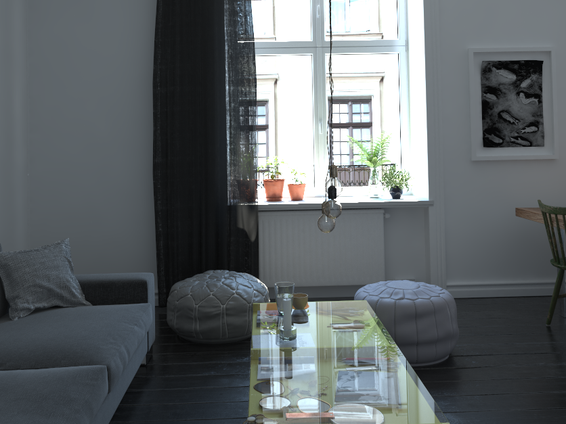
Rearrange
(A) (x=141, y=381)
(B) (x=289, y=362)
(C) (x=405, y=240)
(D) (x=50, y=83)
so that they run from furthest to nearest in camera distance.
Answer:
(B) (x=289, y=362) → (C) (x=405, y=240) → (D) (x=50, y=83) → (A) (x=141, y=381)

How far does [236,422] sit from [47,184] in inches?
106

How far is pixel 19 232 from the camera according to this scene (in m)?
4.49

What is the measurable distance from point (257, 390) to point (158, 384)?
734 cm

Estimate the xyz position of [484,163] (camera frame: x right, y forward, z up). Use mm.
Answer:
(1593, 4732, 382)

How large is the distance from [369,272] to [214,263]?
4.00 ft

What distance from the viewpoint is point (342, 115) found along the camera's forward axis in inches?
202

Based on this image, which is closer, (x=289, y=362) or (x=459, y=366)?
(x=459, y=366)

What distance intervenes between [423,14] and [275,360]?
22.7 ft

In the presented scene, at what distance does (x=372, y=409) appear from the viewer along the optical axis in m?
9.27

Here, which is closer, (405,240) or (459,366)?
(459,366)

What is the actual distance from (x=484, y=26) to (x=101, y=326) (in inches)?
142

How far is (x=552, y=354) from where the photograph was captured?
11.8 ft

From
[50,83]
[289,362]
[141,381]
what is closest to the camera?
[141,381]

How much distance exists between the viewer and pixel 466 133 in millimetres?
4699

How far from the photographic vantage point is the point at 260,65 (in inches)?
199

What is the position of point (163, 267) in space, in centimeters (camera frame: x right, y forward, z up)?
(-90, 459, -41)

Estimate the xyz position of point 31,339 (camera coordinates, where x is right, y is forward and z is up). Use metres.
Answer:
(-1.12, 2.74, -0.56)

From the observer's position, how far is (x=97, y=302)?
3440mm

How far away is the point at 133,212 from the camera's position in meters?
4.67

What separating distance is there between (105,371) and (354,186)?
3163mm

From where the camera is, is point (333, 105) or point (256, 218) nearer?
point (256, 218)

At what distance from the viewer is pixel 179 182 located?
450cm
